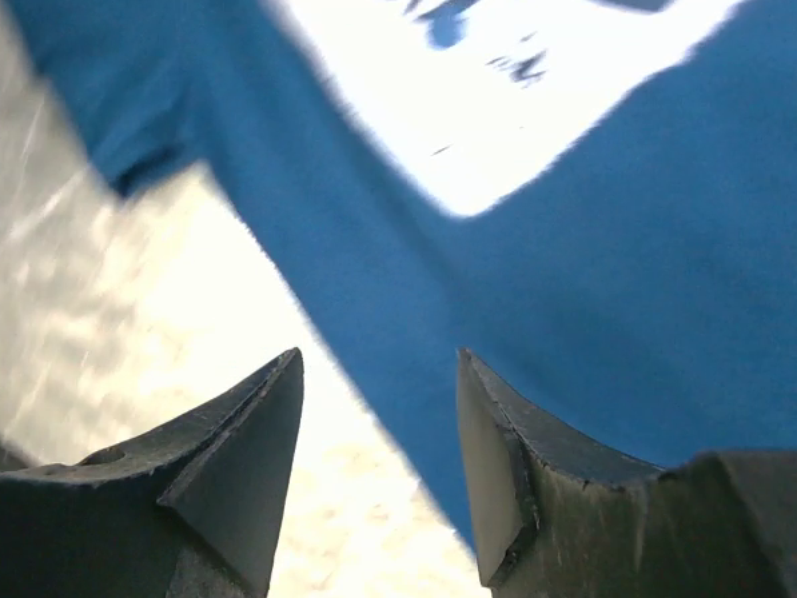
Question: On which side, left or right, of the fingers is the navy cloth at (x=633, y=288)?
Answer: right

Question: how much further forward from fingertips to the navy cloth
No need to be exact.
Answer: roughly 9 cm

